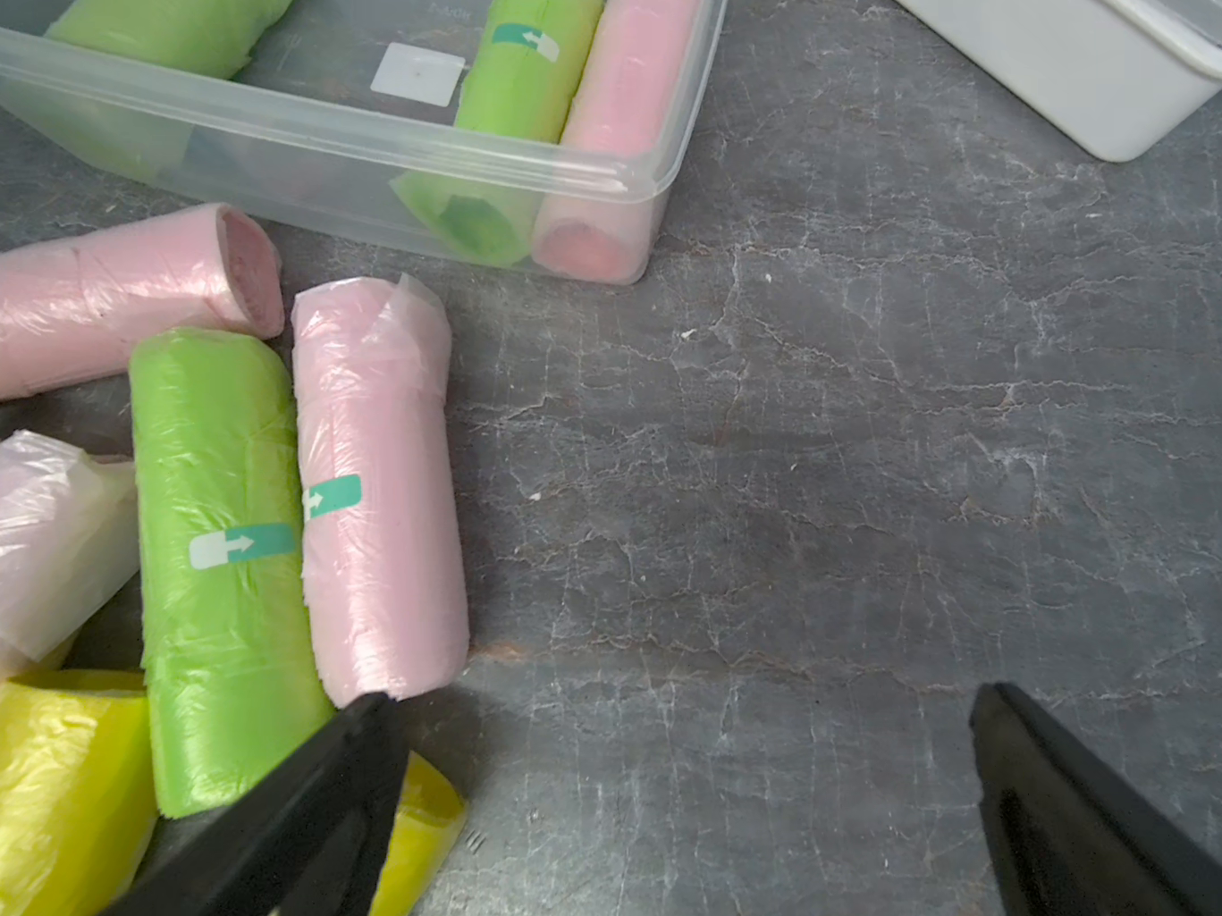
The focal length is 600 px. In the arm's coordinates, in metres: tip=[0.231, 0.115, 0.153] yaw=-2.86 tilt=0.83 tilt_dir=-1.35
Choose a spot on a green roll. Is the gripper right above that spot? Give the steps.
Green roll: at (240, 702)
Where the gripper would land: (661, 685)
Offset right in the picture ~ -0.130 m
Offset up in the picture ~ -0.003 m
Picture right, in the arm's axes = (cos(yaw), sin(yaw)) = (cos(-2.86), sin(-2.86)) = (-0.961, -0.278)
Picture up, in the arm's axes = (-sin(yaw), cos(yaw)) = (0.278, -0.961)
Move = offset right * picture right + offset up * picture up = -0.130 * (-0.961, -0.278) + (-0.003) * (0.278, -0.961) = (0.124, 0.039) m
New position = tip + move = (0.231, 0.115) + (0.124, 0.039) = (0.355, 0.154) m
Length of the move = sqrt(0.124**2 + 0.039**2) = 0.130 m
Lined up (within 0.02 m)? 0.130 >= 0.02, so no
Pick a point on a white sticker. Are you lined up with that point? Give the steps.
White sticker: at (418, 73)
Where the gripper would land: (661, 685)
Offset right in the picture ~ -0.130 m
Offset up in the picture ~ 0.270 m
Picture right, in the arm's axes = (cos(yaw), sin(yaw)) = (cos(-2.86), sin(-2.86)) = (-0.961, -0.278)
Picture up, in the arm's axes = (-sin(yaw), cos(yaw)) = (0.278, -0.961)
Move = offset right * picture right + offset up * picture up = -0.130 * (-0.961, -0.278) + 0.270 * (0.278, -0.961) = (0.200, -0.223) m
New position = tip + move = (0.231, 0.115) + (0.200, -0.223) = (0.431, -0.108) m
Length of the move = sqrt(0.200**2 + (-0.223)**2) = 0.300 m
Lined up (within 0.02 m)? 0.300 >= 0.02, so no
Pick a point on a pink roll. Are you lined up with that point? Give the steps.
Pink roll: at (19, 323)
Where the gripper would land: (661, 685)
Offset right in the picture ~ -0.236 m
Offset up in the picture ~ 0.113 m
Picture right, in the arm's axes = (cos(yaw), sin(yaw)) = (cos(-2.86), sin(-2.86)) = (-0.961, -0.278)
Picture up, in the arm's axes = (-sin(yaw), cos(yaw)) = (0.278, -0.961)
Move = offset right * picture right + offset up * picture up = -0.236 * (-0.961, -0.278) + 0.113 * (0.278, -0.961) = (0.258, -0.043) m
New position = tip + move = (0.231, 0.115) + (0.258, -0.043) = (0.489, 0.072) m
Length of the move = sqrt(0.258**2 + (-0.043)**2) = 0.262 m
Lined up (within 0.02 m)? 0.262 >= 0.02, so no
